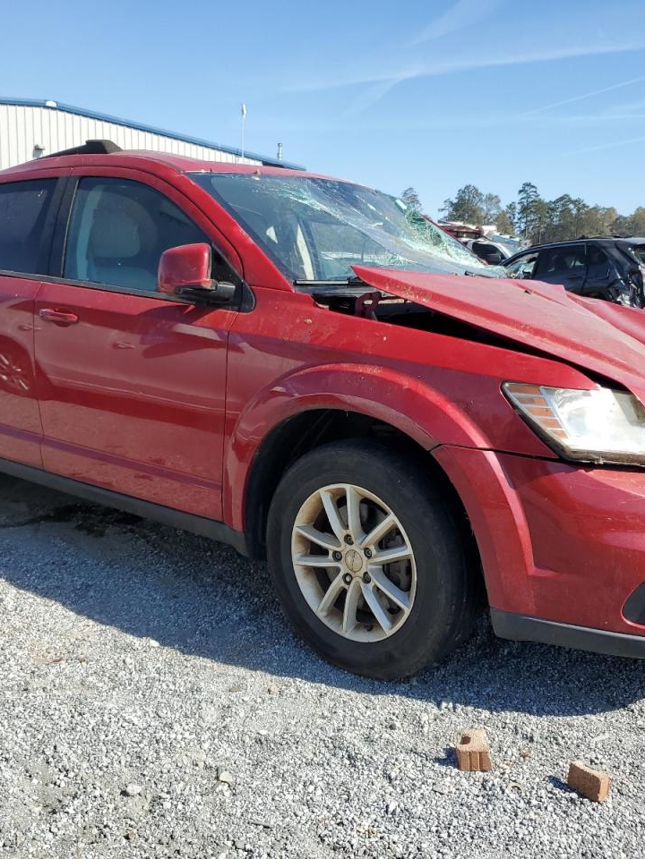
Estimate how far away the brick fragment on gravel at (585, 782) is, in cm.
233.8
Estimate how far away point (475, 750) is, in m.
2.459
